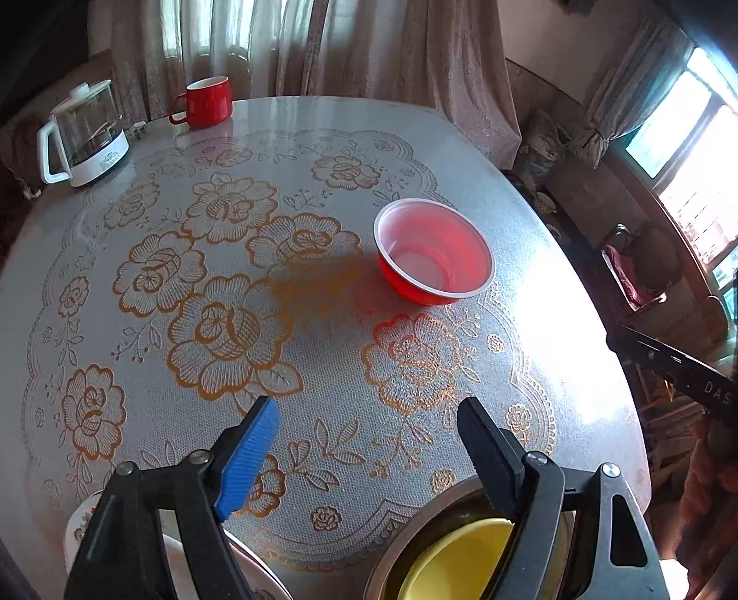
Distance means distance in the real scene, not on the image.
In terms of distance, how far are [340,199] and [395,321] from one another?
0.168 meters

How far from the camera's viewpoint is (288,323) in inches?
9.08

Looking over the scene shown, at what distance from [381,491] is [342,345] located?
0.397 feet

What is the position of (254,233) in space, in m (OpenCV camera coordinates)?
(-0.116, -0.092, 0.268)

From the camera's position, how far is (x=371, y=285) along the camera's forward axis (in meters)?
0.265

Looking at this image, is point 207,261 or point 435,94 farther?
point 435,94

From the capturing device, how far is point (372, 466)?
0.191 meters

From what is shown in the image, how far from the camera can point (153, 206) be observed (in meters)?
0.260

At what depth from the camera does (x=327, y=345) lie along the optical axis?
0.751ft

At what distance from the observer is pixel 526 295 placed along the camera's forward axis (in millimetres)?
307

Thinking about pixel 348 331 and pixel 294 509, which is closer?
pixel 294 509

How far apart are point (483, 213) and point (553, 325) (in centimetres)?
18.6

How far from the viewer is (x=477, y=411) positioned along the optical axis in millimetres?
99

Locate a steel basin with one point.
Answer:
(397, 561)

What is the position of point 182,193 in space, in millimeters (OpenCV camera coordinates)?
(-234, -164, 278)

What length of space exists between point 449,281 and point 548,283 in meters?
0.169

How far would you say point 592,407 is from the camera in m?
0.254

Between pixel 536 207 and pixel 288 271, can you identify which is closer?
pixel 288 271
